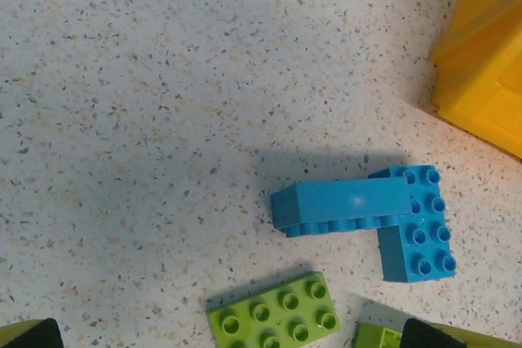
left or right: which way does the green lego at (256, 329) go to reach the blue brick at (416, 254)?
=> Right.
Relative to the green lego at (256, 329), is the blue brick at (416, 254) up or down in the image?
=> Up.
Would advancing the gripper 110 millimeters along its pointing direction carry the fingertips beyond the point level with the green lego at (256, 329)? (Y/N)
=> Y.
